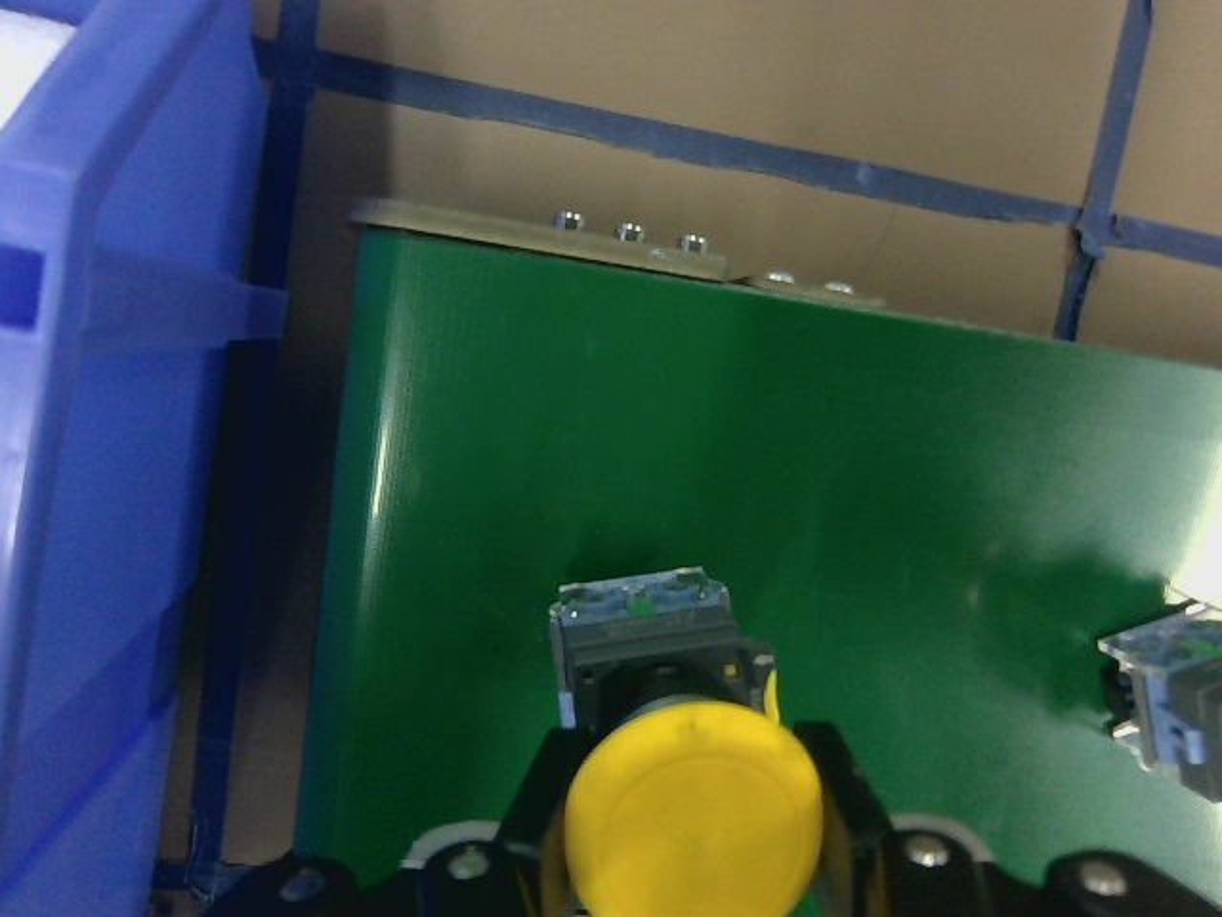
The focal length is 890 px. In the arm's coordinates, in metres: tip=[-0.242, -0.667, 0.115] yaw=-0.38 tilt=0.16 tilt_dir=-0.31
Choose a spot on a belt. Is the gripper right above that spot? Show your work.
Belt: at (802, 497)
Going straight down, the gripper lands at: (684, 779)
Offset right in the image ~ 0.039 m
Offset up in the image ~ 0.043 m
Image right, in the arm's axes = (cos(yaw), sin(yaw)) = (cos(-0.38), sin(-0.38)) = (0.929, -0.371)
Image up, in the arm's axes = (-sin(yaw), cos(yaw)) = (0.371, 0.929)
Move = offset right * image right + offset up * image up = 0.039 * (0.929, -0.371) + 0.043 * (0.371, 0.929) = (0.052, 0.025) m
New position = tip + move = (-0.242, -0.667) + (0.052, 0.025) = (-0.190, -0.642) m
Length of the move = sqrt(0.052**2 + 0.025**2) = 0.058 m
Lined up (within 0.02 m)? 0.058 >= 0.02, so no
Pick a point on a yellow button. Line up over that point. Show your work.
Yellow button: at (692, 803)
Going straight down, the gripper lands at: (684, 779)
Offset right in the image ~ -0.008 m
Offset up in the image ~ 0.014 m, ignoring height (the point only appears below the landing spot because of the viewpoint)
Image right, in the arm's axes = (cos(yaw), sin(yaw)) = (cos(-0.38), sin(-0.38)) = (0.929, -0.371)
Image up, in the arm's axes = (-sin(yaw), cos(yaw)) = (0.371, 0.929)
Move = offset right * image right + offset up * image up = -0.008 * (0.929, -0.371) + 0.014 * (0.371, 0.929) = (-0.002, 0.016) m
New position = tip + move = (-0.242, -0.667) + (-0.002, 0.016) = (-0.244, -0.651) m
Length of the move = sqrt((-0.002)**2 + 0.016**2) = 0.016 m
Already lined up (within 0.02 m)? 0.016 < 0.02, so yes
